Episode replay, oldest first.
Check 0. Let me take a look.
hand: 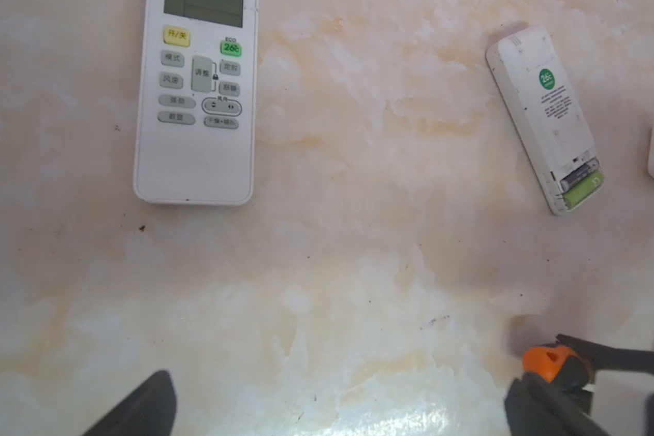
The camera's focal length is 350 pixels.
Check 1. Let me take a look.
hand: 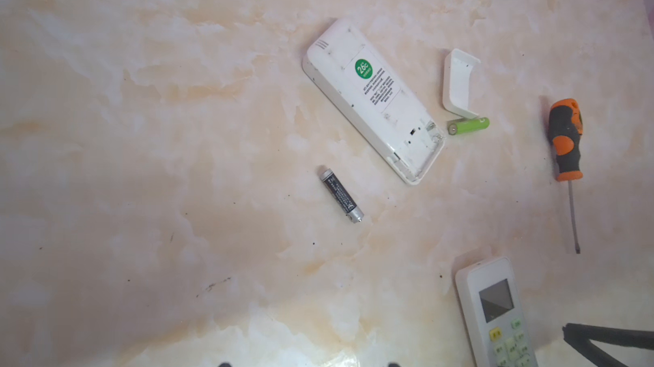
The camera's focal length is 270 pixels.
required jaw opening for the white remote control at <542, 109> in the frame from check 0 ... 53 millimetres
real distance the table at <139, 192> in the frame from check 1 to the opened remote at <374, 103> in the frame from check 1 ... 171 millimetres
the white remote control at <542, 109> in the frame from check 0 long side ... 128 millimetres
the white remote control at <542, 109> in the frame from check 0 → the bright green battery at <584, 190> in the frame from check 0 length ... 67 millimetres
